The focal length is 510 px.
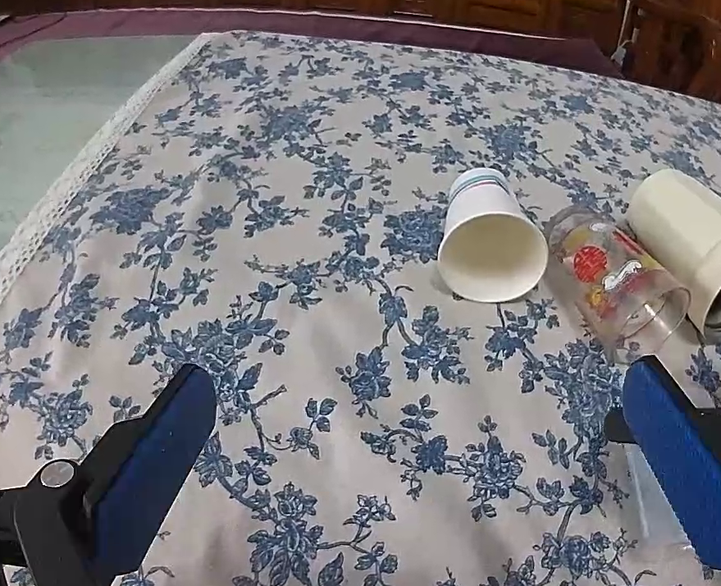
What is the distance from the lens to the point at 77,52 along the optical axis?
64.8 centimetres

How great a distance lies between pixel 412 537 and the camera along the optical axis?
0.22 metres

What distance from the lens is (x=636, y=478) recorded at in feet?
0.78

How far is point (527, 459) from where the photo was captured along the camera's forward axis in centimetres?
25.1

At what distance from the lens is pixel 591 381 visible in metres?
0.29

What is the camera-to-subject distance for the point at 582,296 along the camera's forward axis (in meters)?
0.30

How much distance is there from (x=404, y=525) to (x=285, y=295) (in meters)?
0.16

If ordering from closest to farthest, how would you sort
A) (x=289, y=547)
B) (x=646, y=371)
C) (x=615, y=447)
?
(x=646, y=371)
(x=289, y=547)
(x=615, y=447)

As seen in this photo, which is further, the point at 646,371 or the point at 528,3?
the point at 528,3

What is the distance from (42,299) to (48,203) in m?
0.12

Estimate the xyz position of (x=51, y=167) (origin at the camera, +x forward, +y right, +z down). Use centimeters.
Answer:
(41.9, -30.9, -11.0)

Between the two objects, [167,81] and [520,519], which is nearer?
[520,519]

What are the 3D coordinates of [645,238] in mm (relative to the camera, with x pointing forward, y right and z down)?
(356, 227, -39)

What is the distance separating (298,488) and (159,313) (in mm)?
144

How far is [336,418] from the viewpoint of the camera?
0.870ft

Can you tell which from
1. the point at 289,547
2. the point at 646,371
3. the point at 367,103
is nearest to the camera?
the point at 646,371

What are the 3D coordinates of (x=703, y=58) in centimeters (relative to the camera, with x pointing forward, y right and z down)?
(73.7, 66.5, -44.2)

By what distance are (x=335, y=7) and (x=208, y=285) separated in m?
1.17

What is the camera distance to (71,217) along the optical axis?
0.36 meters

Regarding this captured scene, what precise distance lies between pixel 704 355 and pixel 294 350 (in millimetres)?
283

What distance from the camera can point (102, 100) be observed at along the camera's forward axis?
1.706 feet

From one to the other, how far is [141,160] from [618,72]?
113.6 cm
